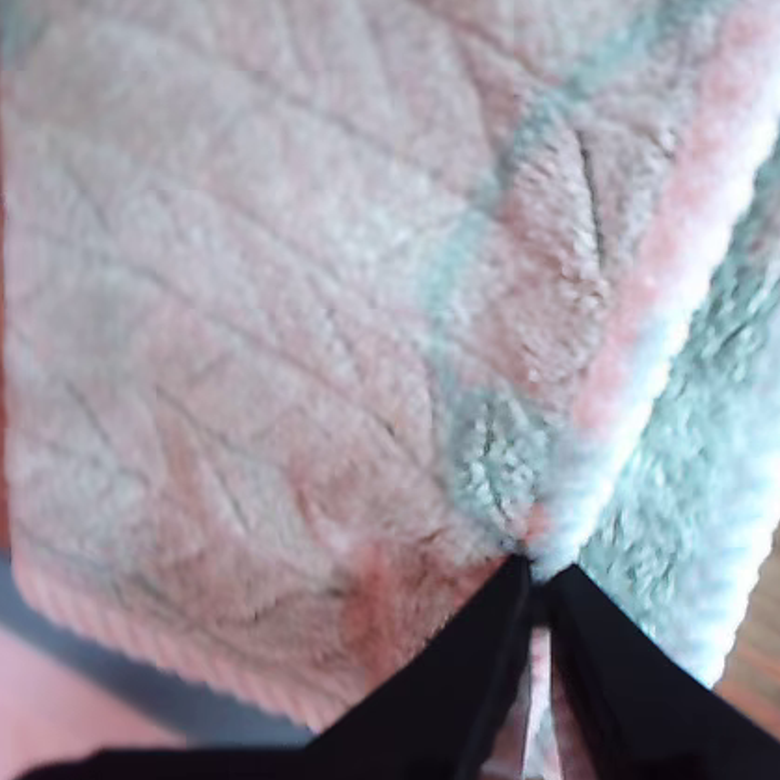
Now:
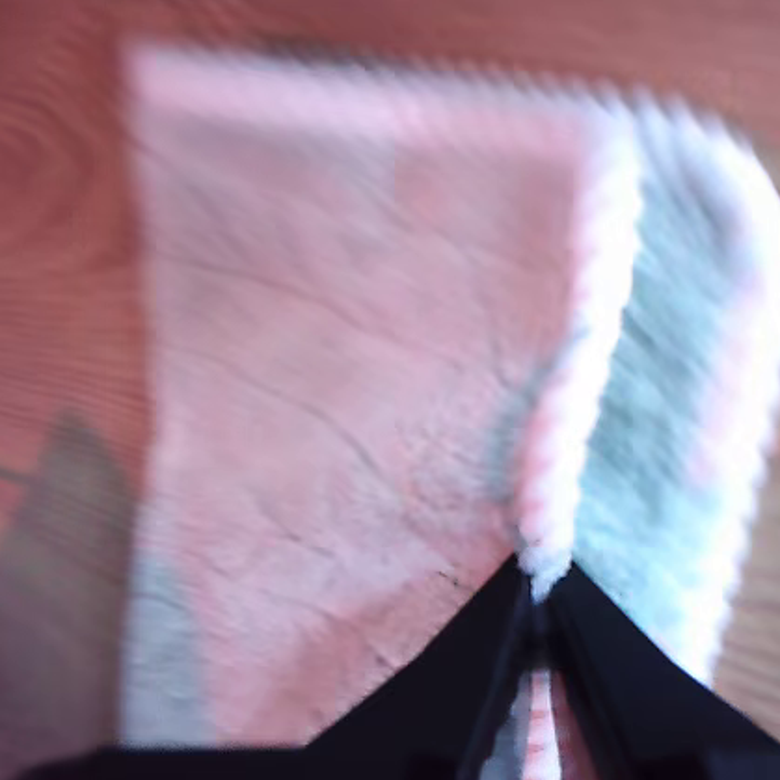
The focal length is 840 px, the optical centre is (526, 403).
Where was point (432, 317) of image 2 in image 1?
out of view
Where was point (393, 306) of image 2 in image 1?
out of view
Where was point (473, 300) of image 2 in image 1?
out of view
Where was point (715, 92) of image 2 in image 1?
out of view
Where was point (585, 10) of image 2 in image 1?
out of view
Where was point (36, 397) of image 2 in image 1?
out of view
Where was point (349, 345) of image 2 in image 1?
out of view
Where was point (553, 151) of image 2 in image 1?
out of view
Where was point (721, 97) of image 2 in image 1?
out of view
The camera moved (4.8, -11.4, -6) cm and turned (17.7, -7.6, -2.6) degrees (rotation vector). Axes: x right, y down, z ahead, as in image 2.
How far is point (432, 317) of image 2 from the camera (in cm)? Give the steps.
Match in image 1: out of view, so can't triangulate
Estimated depth ≈ 16.4 cm
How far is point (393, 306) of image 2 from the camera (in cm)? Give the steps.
Match in image 1: out of view, so can't triangulate
Estimated depth ≈ 16.9 cm
